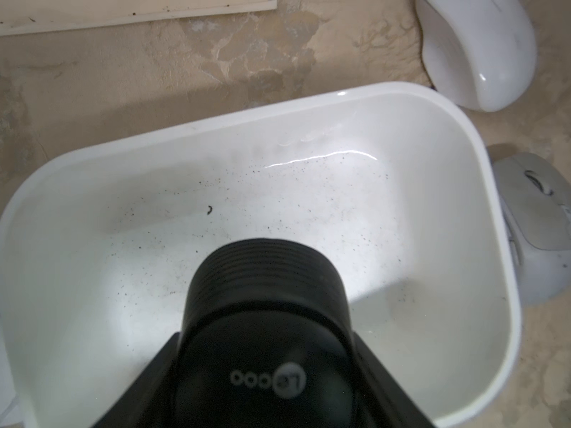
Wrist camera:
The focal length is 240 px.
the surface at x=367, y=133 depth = 16.7 cm
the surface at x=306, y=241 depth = 17.7 cm
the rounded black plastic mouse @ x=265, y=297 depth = 6.8 cm
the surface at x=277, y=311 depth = 6.8 cm
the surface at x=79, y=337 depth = 12.5 cm
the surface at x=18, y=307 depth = 9.7 cm
